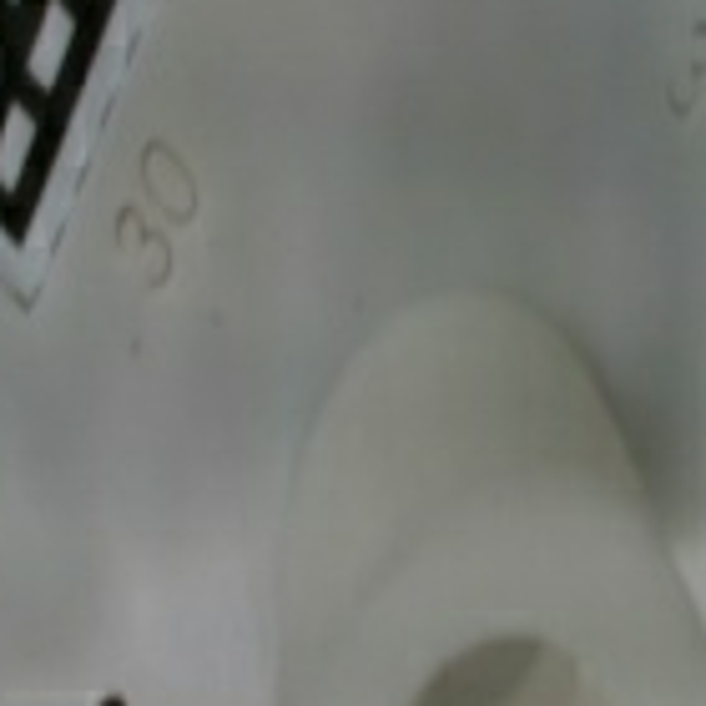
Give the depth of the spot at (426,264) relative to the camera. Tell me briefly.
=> Depth: 0.090 meters.
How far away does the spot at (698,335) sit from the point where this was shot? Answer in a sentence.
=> Its depth is about 0.093 meters.
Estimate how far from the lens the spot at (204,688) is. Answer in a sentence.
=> That's 0.099 meters.
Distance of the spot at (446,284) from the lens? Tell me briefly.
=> 0.090 meters from the camera.
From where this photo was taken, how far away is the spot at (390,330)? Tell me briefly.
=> Maybe 0.091 meters.
